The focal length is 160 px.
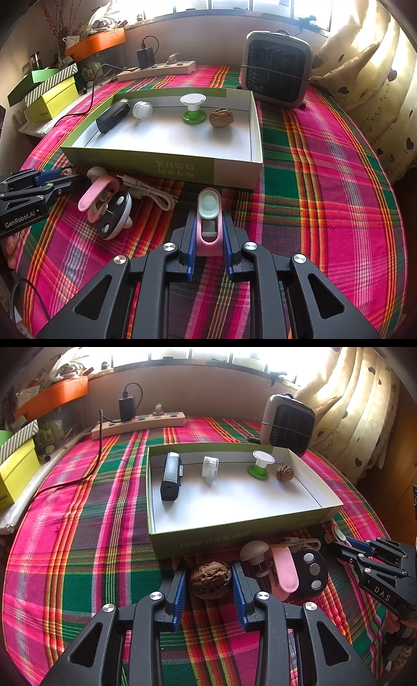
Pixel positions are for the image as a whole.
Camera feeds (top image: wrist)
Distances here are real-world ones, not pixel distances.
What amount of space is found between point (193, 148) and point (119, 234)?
4.68 inches

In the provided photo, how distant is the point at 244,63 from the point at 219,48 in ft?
1.08

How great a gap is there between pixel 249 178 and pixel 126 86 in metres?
0.43

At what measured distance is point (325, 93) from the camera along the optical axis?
368 mm

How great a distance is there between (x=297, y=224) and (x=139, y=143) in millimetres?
198

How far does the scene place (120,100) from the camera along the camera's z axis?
0.23m

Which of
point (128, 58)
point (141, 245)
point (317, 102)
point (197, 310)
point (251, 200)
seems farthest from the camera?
point (128, 58)

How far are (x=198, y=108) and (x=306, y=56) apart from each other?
19.3 cm

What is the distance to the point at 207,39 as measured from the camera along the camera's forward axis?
0.44 meters

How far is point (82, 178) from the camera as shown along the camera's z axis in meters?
0.14

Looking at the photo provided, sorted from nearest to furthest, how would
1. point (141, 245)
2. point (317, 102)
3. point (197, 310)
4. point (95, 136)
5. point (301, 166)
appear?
point (197, 310), point (141, 245), point (301, 166), point (95, 136), point (317, 102)

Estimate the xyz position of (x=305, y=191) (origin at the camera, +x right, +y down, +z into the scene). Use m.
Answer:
(0.099, 0.022, 0.143)

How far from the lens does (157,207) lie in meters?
0.14

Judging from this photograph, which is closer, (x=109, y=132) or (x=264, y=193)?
(x=264, y=193)

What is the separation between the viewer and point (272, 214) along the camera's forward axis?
5.08 inches

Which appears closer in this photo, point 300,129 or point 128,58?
point 300,129

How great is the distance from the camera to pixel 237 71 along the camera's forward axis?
1.356 ft

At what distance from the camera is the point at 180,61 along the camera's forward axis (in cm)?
41.9

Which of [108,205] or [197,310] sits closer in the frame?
[197,310]

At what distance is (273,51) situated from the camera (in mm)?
188

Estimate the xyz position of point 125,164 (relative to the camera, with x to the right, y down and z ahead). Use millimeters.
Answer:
(-82, -5, 146)

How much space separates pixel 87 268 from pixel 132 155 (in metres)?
0.11

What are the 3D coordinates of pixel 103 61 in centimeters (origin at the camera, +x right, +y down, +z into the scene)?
(-41.6, -43.4, 43.6)
